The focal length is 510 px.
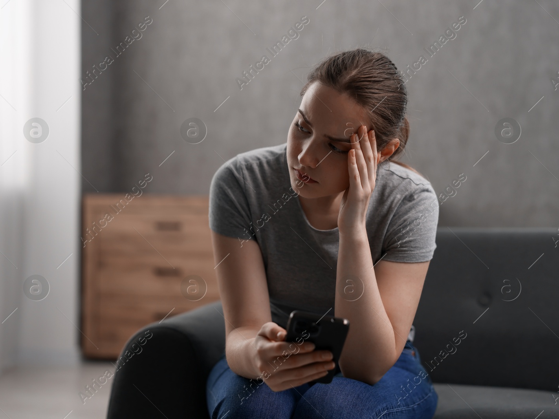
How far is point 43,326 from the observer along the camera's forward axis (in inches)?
100

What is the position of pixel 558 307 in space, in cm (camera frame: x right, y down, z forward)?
(69, 24, 127)

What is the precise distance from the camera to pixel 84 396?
82.4 inches

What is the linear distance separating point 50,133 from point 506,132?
2.29 metres

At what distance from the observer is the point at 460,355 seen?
4.23 ft

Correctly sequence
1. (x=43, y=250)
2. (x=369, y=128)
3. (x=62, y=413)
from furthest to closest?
1. (x=43, y=250)
2. (x=62, y=413)
3. (x=369, y=128)

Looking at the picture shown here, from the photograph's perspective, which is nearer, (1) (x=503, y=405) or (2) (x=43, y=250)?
(1) (x=503, y=405)

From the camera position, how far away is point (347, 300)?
3.23 ft

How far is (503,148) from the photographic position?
263cm

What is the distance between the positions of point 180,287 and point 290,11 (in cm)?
160

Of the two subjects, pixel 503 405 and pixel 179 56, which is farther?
pixel 179 56

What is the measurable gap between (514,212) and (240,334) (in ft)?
6.85

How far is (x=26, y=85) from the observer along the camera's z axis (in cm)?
244

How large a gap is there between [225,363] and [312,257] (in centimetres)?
29

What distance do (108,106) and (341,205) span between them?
2.22m

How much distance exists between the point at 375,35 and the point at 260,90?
678mm

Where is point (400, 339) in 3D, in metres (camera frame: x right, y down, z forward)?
(0.24, 0.26, 1.02)

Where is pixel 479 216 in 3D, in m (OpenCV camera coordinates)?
(1.03, 0.04, 2.66)

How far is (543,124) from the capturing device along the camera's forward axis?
2.59m

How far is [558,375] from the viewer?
4.07 feet

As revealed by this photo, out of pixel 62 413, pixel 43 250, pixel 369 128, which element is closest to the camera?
pixel 369 128

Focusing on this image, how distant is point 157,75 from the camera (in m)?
2.94
